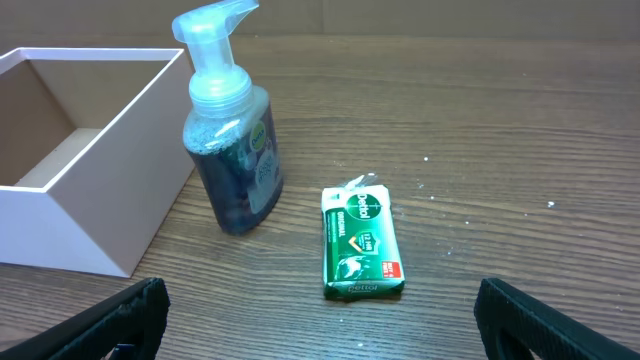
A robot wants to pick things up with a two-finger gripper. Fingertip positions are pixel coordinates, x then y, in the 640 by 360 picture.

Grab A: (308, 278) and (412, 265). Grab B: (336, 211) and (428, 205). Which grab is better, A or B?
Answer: A

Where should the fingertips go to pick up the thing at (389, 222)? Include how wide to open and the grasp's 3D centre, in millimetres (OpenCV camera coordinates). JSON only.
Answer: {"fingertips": [[311, 245], [404, 242]], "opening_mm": 74, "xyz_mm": [32, 52, 258]}

